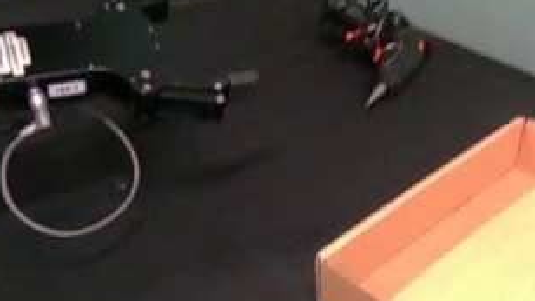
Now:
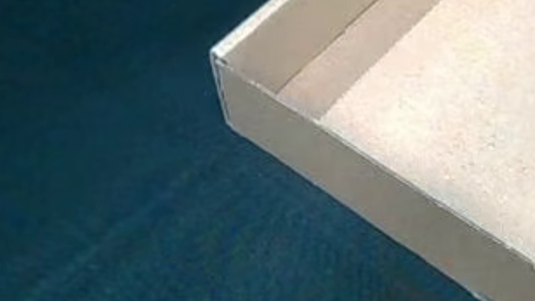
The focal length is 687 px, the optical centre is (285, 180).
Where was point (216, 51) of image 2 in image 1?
[321, 254]
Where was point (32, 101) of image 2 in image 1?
[185, 276]
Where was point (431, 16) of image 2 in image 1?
[459, 247]
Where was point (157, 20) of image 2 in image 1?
[271, 232]
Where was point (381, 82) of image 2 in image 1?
[423, 287]
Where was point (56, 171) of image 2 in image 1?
out of view
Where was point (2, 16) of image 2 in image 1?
[166, 219]
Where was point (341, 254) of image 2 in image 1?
out of view
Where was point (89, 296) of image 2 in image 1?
out of view
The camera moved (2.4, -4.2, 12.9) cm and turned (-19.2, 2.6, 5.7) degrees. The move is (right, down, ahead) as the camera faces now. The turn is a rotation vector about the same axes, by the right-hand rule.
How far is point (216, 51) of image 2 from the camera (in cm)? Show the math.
Same point in image 1: (321, 254)
Lens distortion: small
Without the rotation = (321, 254) rotated by (19.2, -2.6, -5.7) degrees = (286, 19)
Parallax in x = 286 - 216 = 70 px
Pixels from centre = 286 - 285 = 1 px
Depth = (focal length * move right - pixels from centre * move ahead) / parallax = (687 * 2.4 - 1 * 12.9) / 70 = (1648.8 - 12.9) / 70 = 1635.9 / 70 = 23.4 cm
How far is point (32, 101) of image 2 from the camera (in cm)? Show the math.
Same point in image 1: (185, 276)
Lens distortion: small
Without the rotation = (185, 276) rotated by (19.2, -2.6, -5.7) degrees = (150, 55)
Parallax in x = 150 - 32 = 118 px
Pixels from centre = 150 - 285 = -135 px
Depth = (focal length * move right - pixels from centre * move ahead) / parallax = (687 * 2.4 - (-135) * 12.9) / 118 = (1648.8 - (-1741.5)) / 118 = 3390.3 / 118 = 28.7 cm
